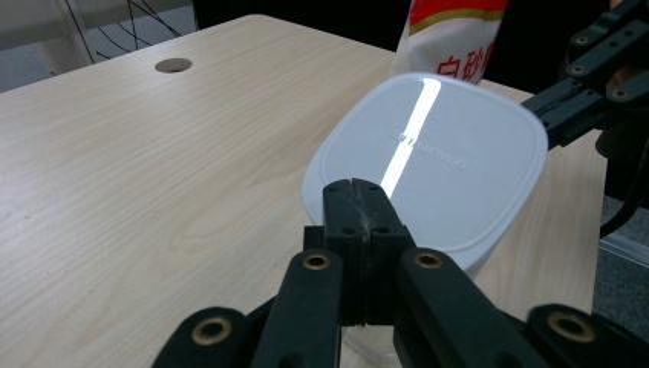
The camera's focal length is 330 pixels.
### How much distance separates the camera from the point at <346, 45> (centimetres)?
54.6 cm from the camera.

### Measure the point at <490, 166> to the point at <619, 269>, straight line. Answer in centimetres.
About 127.6 cm.

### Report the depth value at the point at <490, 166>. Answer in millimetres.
Depth: 121 mm.

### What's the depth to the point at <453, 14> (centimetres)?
Its depth is about 20.8 cm.

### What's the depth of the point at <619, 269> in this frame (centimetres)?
Depth: 102.7 cm.

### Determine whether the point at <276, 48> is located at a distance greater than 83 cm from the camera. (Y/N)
N.

